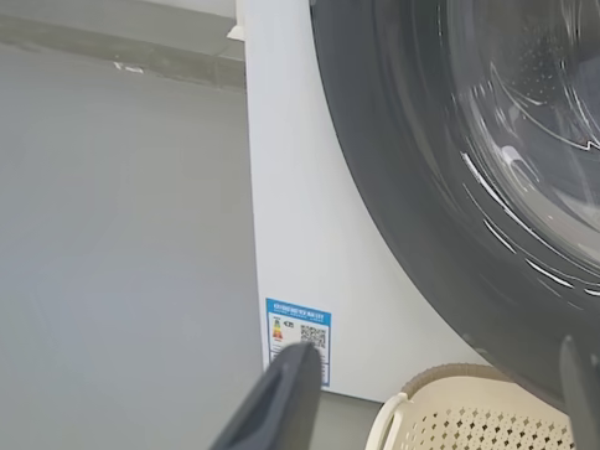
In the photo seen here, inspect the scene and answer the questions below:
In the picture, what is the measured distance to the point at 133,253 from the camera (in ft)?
2.895

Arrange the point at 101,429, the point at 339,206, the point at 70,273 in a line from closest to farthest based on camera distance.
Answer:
the point at 339,206 → the point at 101,429 → the point at 70,273

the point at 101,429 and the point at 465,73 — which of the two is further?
the point at 101,429

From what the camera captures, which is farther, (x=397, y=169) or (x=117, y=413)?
(x=117, y=413)

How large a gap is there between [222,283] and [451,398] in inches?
15.07

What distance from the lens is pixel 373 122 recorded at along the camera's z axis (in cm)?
43.3

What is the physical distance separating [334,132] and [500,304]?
7.18 inches

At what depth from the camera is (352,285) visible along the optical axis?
1.833 ft

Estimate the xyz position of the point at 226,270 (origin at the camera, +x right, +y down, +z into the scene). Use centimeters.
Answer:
(-9.2, 6.1, 84.4)

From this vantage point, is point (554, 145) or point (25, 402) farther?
point (25, 402)

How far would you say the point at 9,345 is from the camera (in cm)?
74.1

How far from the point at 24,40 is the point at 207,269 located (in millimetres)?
760

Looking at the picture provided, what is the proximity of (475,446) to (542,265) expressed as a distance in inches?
8.52

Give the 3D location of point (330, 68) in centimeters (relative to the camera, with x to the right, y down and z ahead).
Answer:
(2.1, -10.5, 42.5)

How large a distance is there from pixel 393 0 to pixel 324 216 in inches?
7.61

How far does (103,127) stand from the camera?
3.725 ft

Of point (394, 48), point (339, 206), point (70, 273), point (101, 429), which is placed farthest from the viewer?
point (70, 273)

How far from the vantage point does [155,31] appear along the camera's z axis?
4.168ft

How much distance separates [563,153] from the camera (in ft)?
1.455

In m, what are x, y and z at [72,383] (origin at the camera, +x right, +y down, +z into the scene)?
(-0.228, 0.165, 0.697)

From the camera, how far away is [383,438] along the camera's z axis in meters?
0.478

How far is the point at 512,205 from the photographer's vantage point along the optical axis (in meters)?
0.435

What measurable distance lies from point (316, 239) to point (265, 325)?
12.4 centimetres
